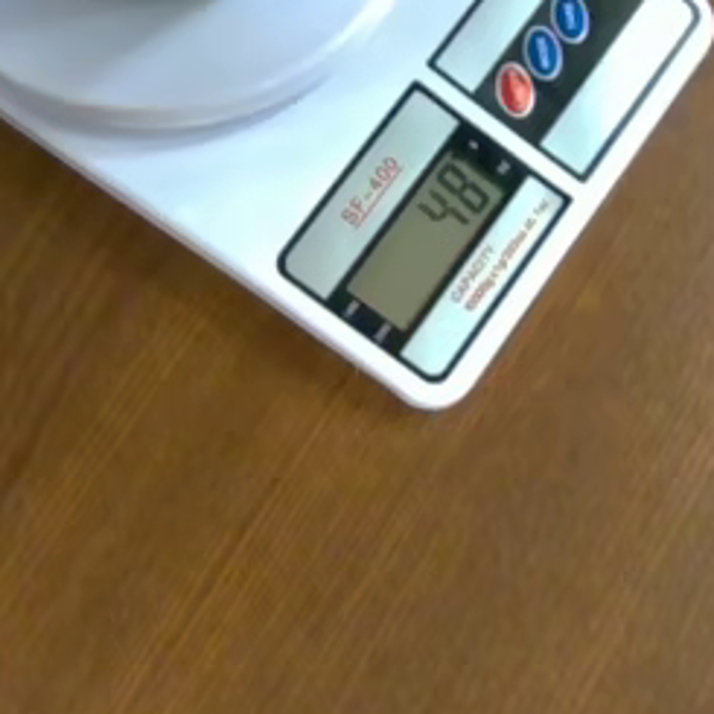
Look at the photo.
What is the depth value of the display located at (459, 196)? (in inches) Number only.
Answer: 10.4
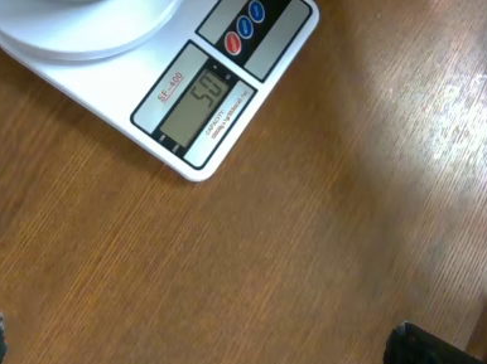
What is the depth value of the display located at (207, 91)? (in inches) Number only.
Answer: 10.4
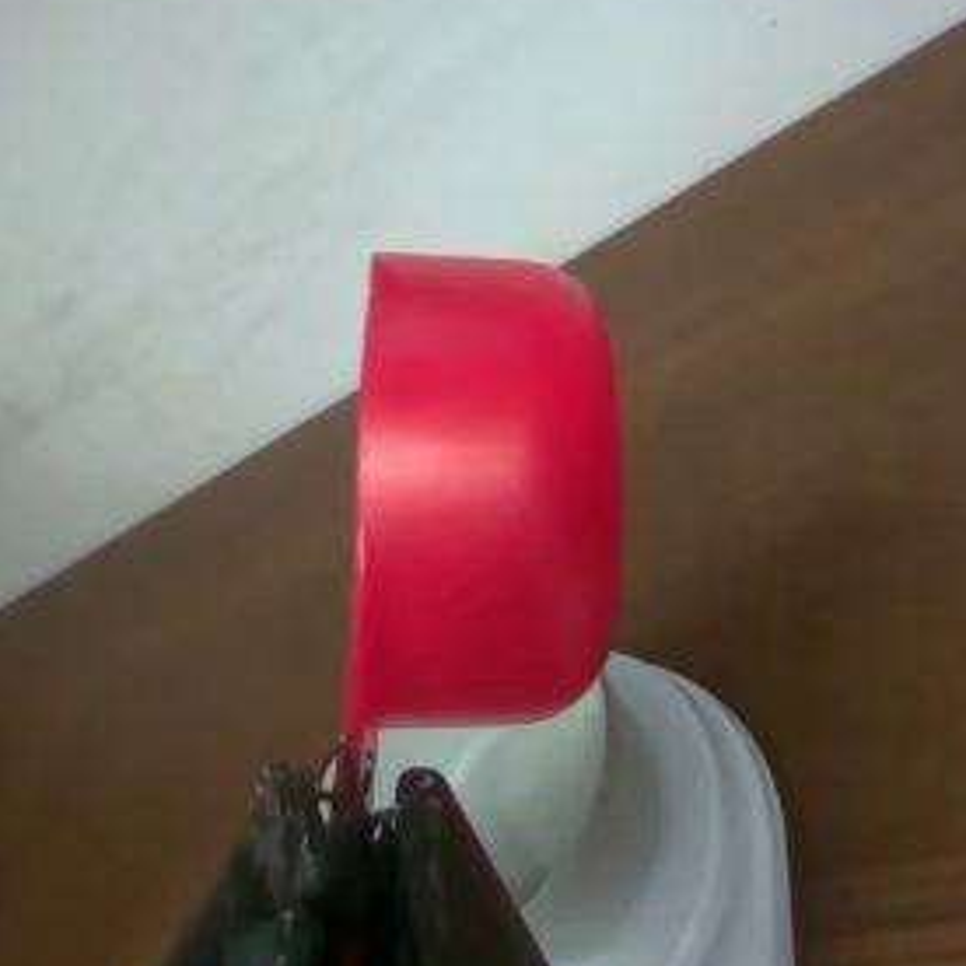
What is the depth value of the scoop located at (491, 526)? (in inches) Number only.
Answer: 3.9
